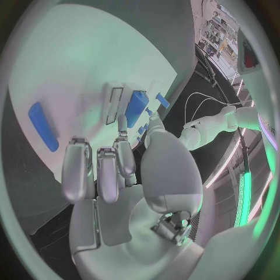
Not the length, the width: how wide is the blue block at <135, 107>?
~1.0 inches.

